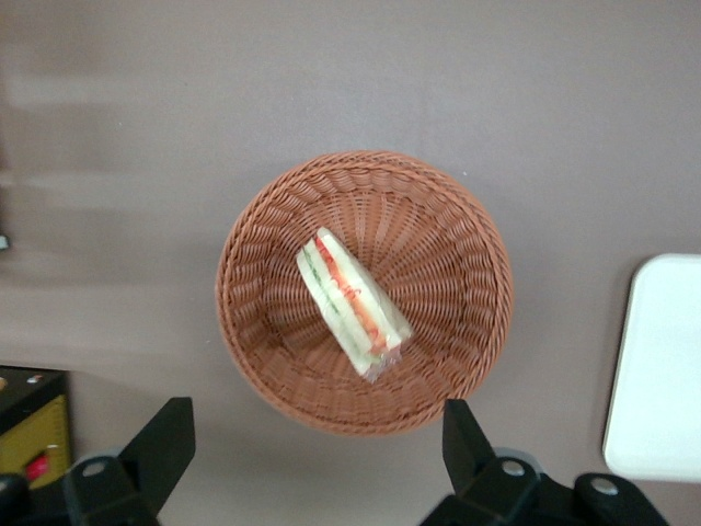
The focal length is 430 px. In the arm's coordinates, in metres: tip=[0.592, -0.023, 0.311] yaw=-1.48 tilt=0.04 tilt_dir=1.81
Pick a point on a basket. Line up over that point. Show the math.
Basket: at (263, 219)
Spot straight below the gripper: (349, 285)
Gap right in the image ~ -0.085 m
Gap up in the image ~ 0.056 m
Image right, in the arm's axes = (cos(yaw), sin(yaw)) = (cos(-1.48), sin(-1.48)) = (0.091, -0.996)
Image up, in the arm's axes = (-sin(yaw), cos(yaw)) = (0.996, 0.091)
Move = gap right * image right + gap up * image up = -0.085 * (0.091, -0.996) + 0.056 * (0.996, 0.091) = (0.048, 0.090) m
Target = tip + move = (0.592, -0.023) + (0.048, 0.090) = (0.640, 0.067) m
Length of the move = sqrt(0.048**2 + 0.090**2) = 0.102 m
Lined up before the move (within 0.02 m)? 0.102 >= 0.02, so no
